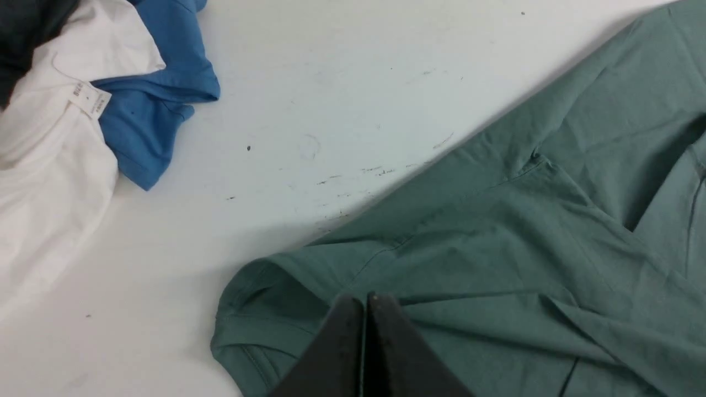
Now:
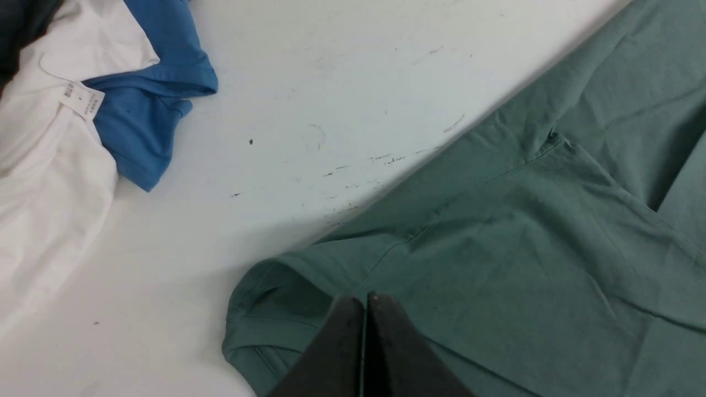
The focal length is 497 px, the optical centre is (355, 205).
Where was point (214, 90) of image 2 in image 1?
[216, 97]
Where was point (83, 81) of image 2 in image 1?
[91, 82]
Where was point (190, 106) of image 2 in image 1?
[191, 111]
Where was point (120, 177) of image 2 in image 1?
[120, 176]
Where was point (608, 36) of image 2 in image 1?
[590, 65]
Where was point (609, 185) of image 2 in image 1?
[585, 205]
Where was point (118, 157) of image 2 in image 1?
[120, 156]
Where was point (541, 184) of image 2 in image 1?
[523, 201]
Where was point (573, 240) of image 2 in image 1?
[551, 255]
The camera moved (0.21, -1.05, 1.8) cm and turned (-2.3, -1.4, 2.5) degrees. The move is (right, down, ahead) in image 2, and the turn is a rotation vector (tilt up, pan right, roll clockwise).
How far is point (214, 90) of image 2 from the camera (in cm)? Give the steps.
In image 1: (216, 97)
Lens distortion: small
Corrected for the turn = (216, 97) rotated by (2.3, 1.4, -2.5) degrees = (223, 83)
Disparity in x = 223 - 214 = 9 px, too small to triangulate
Depth by eye ≈ 42.0 cm
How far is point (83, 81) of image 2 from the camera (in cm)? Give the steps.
In image 1: (91, 82)
Lens distortion: small
Corrected for the turn = (91, 82) rotated by (2.3, 1.4, -2.5) degrees = (98, 74)
Disparity in x = 98 - 83 = 15 px
Pixels from centre = 98 - 355 = -257 px
Depth = (focal length · move right - pixels from centre · move ahead) / disparity = (497 · 0.21 - (-257) · 1.8) / 15 = (104.37 - (-462.6)) / 15 = 566.97 / 15 = 37.8 cm
